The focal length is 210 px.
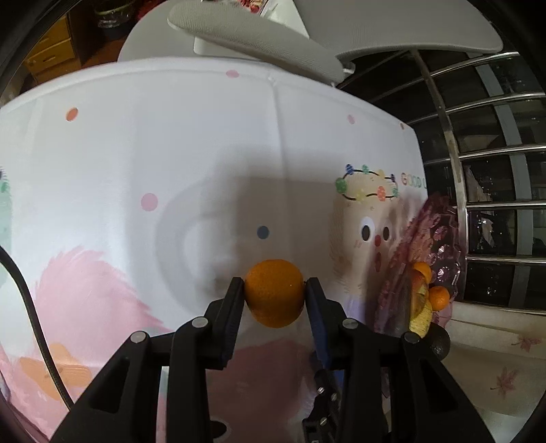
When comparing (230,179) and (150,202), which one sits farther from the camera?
(230,179)

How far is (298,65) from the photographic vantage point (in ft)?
0.59

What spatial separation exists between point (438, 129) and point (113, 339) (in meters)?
0.67

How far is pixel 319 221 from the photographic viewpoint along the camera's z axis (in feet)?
0.64

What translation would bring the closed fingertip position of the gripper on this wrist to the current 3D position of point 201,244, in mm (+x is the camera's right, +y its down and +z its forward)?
(-50, -25, 15)

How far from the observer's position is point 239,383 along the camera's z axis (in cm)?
15.7

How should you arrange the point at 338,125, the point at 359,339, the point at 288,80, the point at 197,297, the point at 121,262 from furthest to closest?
the point at 338,125, the point at 288,80, the point at 197,297, the point at 121,262, the point at 359,339

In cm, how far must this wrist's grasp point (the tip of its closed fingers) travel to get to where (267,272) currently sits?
1.6

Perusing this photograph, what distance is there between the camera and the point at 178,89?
0.13 m

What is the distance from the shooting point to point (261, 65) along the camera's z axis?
0.545 ft

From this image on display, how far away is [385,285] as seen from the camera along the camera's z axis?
178 mm

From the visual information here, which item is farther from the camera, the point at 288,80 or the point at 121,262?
the point at 288,80

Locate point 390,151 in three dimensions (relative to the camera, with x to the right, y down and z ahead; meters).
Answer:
(0.174, -0.117, 0.258)

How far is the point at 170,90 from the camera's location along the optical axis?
0.13m

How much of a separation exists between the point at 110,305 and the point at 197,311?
0.227 feet

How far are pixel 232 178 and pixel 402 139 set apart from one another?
30.5cm

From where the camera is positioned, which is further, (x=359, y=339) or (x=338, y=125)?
(x=338, y=125)

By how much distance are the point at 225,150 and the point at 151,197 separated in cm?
6.7

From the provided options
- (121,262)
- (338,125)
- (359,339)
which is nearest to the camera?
(359,339)

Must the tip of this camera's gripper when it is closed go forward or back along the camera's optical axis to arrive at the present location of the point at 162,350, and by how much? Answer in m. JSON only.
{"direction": "back", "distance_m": 0.064}

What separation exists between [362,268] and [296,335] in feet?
0.35

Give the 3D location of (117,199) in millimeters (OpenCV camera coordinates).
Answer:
(-107, -22, 117)

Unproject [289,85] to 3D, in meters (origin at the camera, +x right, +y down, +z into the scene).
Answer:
(0.018, -0.151, 0.179)

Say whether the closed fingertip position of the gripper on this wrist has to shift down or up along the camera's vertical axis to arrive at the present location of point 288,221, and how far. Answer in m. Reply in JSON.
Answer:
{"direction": "up", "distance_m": 0.043}

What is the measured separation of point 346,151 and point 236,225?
5.89 inches

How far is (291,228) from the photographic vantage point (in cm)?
17.9

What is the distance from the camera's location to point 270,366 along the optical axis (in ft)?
0.56
